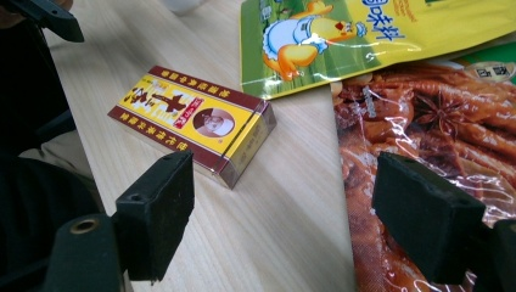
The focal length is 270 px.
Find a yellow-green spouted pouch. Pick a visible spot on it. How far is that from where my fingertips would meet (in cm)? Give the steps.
Where the fingertips would meet: at (278, 166), depth: about 11.2 cm
Yellow-green spouted pouch: at (365, 37), depth: about 18.7 cm
Forward = object depth - fingertip depth = 18.7 - 11.2 = 7.5 cm
Right of the fingertips: about 6.8 cm
Down from the fingertips: about -8.7 cm
Straight-line distance = sqrt(forward^2 + right^2 + down^2) = sqrt(7.5^2 + 6.8^2 + (-8.7)^2) = 13.3 cm
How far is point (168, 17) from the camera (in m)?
0.311
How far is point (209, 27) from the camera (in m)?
0.278
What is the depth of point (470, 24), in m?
0.172
